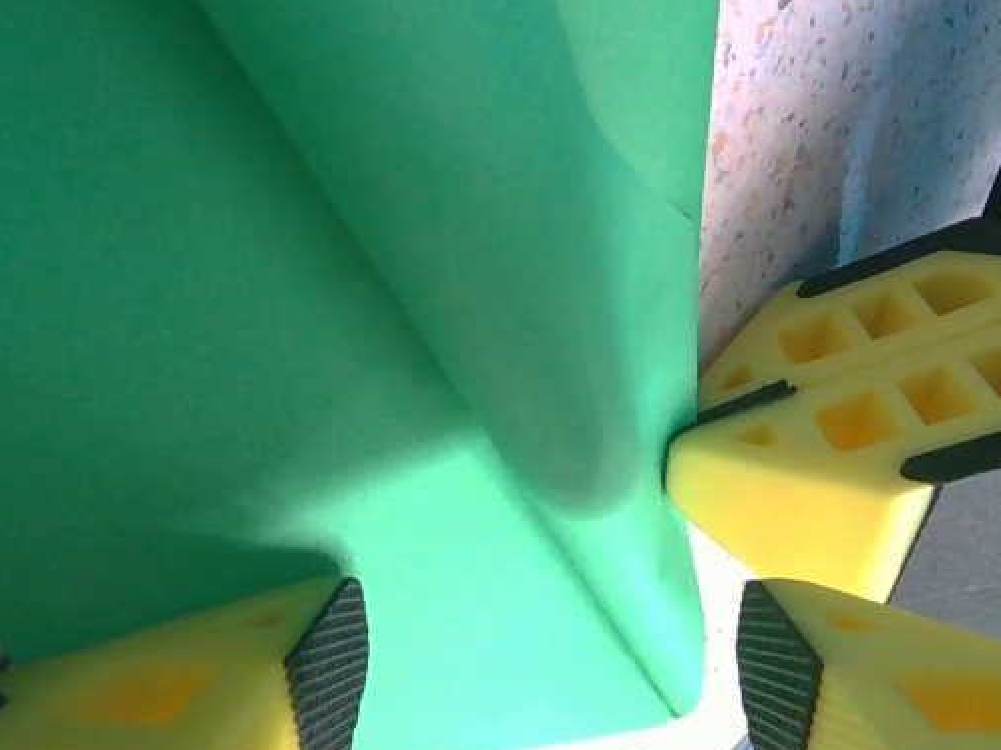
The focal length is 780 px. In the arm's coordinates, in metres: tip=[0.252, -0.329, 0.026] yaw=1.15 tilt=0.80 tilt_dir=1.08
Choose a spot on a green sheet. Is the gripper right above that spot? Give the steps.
Green sheet: pixel (303, 186)
Spot straight below the gripper: (458, 539)
Offset right in the image: about -0.013 m
Offset up in the image: about 0.052 m
Image right, in the arm's axes = (cos(yaw), sin(yaw)) = (cos(1.15), sin(1.15)) = (0.408, 0.913)
Image up, in the arm's axes = (-sin(yaw), cos(yaw)) = (-0.913, 0.408)
Move = offset right * image right + offset up * image up = -0.013 * (0.408, 0.913) + 0.052 * (-0.913, 0.408) = (-0.053, 0.009) m
Target = tip + move = (0.252, -0.329) + (-0.053, 0.009) = (0.199, -0.320) m
Length of the move = sqrt((-0.053)^2 + 0.009^2) = 0.054 m
Lined up (within 0.02 m)? 0.054 >= 0.02, so no
